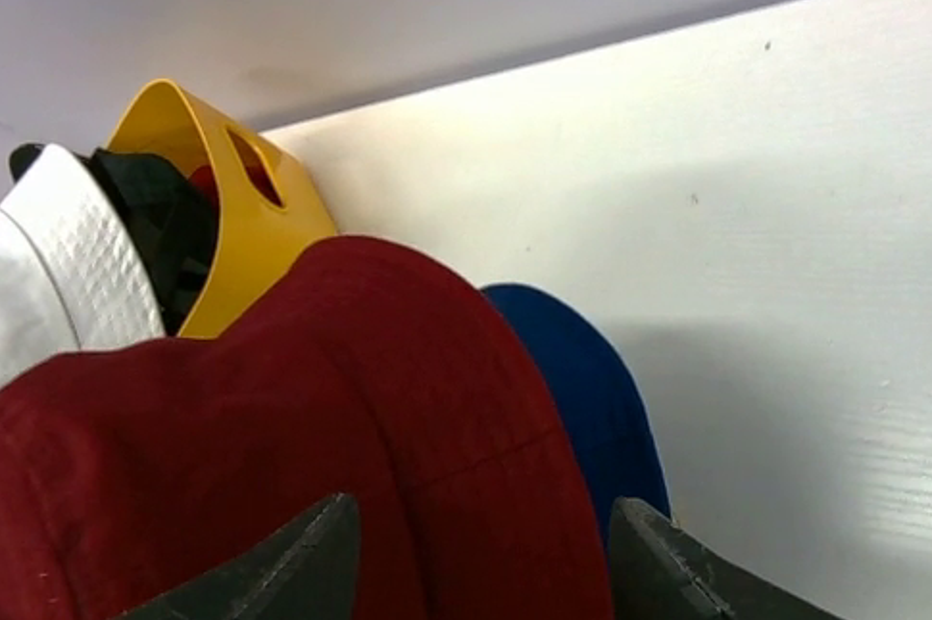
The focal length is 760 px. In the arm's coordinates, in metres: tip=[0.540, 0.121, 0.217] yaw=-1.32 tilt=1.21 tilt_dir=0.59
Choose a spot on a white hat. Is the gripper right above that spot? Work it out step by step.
White hat: pixel (20, 292)
Spot straight below the gripper: (817, 531)
Gap right in the image: about -0.359 m
Gap up in the image: about 0.135 m
Image right, in the arm's axes = (cos(yaw), sin(yaw)) = (cos(-1.32), sin(-1.32)) = (0.248, -0.969)
Image up, in the arm's axes = (-sin(yaw), cos(yaw)) = (0.969, 0.248)
Move = gap right * image right + gap up * image up = -0.359 * (0.248, -0.969) + 0.135 * (0.969, 0.248) = (0.042, 0.381) m
New position = tip + move = (0.540, 0.121) + (0.042, 0.381) = (0.582, 0.502) m
Distance to move = sqrt(0.042^2 + 0.381^2) = 0.383 m
Lined up (within 0.02 m)? 0.383 >= 0.02, so no
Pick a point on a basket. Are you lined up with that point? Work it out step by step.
Basket: pixel (268, 235)
Spot straight below the gripper: (817, 531)
Gap right in the image: about -0.267 m
Gap up in the image: about 0.177 m
Image right, in the arm's axes = (cos(yaw), sin(yaw)) = (cos(-1.32), sin(-1.32)) = (0.248, -0.969)
Image up, in the arm's axes = (-sin(yaw), cos(yaw)) = (0.969, 0.248)
Move = gap right * image right + gap up * image up = -0.267 * (0.248, -0.969) + 0.177 * (0.969, 0.248) = (0.105, 0.303) m
New position = tip + move = (0.540, 0.121) + (0.105, 0.303) = (0.645, 0.424) m
Distance to move = sqrt(0.105^2 + 0.303^2) = 0.321 m
Lined up (within 0.02 m)? 0.321 >= 0.02, so no
